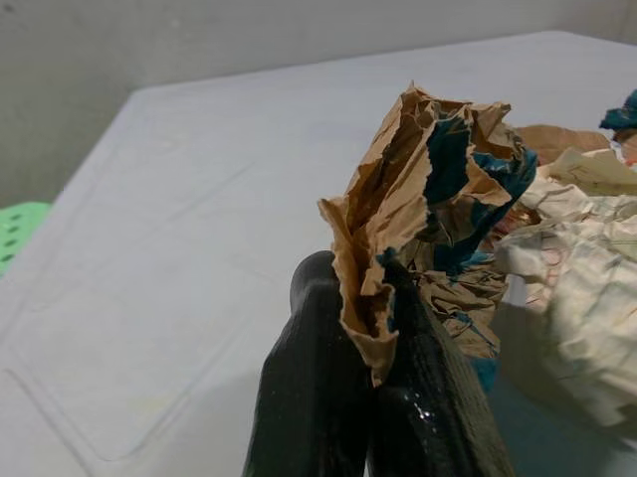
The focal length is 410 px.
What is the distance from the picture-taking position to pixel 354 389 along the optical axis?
0.201 feet

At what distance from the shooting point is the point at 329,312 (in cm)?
6.7

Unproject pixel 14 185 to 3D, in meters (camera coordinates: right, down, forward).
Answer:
(-0.651, -0.125, 0.848)

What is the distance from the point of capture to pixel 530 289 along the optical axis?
5.19 inches

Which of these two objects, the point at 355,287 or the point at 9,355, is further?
the point at 9,355

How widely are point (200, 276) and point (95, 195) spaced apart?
178 mm

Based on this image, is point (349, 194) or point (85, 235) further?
point (85, 235)

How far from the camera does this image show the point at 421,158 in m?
0.08

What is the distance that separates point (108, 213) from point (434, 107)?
0.30m

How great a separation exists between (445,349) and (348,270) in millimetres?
21

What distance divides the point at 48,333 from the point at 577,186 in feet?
0.88

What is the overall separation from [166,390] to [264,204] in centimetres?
15.7

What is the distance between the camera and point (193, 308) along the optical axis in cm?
21.5

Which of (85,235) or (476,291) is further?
(85,235)

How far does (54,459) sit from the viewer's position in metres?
0.15

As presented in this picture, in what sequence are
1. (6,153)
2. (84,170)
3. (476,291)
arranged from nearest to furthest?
1. (476,291)
2. (84,170)
3. (6,153)

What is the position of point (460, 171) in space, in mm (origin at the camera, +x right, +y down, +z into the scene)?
(33, -17, 95)

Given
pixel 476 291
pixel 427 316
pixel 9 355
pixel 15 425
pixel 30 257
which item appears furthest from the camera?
pixel 30 257

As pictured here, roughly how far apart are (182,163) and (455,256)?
325 mm

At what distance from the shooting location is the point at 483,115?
0.10 metres

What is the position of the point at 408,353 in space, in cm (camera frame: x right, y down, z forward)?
(1.4, 1.7, 6.3)

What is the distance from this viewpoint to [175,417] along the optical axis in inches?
6.39

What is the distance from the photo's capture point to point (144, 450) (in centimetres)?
15.3
